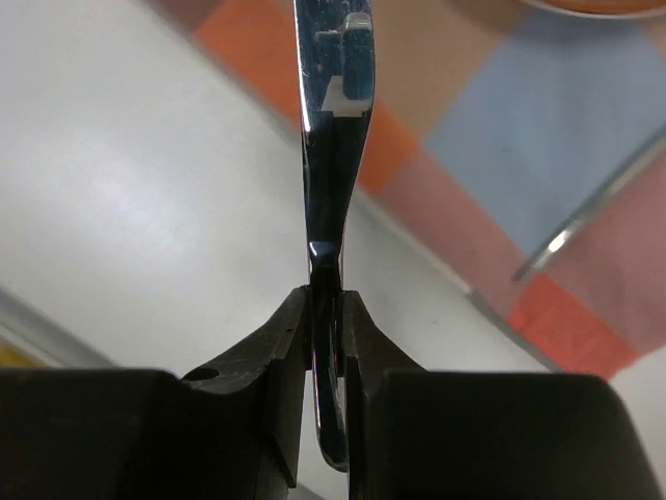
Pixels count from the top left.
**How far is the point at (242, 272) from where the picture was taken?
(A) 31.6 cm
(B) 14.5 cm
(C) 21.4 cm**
(C) 21.4 cm

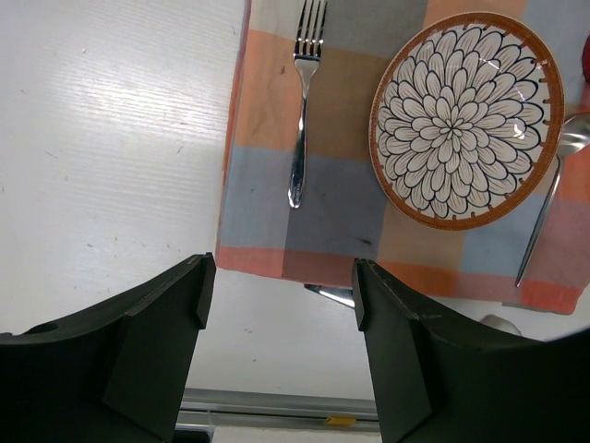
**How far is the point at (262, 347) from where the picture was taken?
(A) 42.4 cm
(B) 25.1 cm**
(A) 42.4 cm

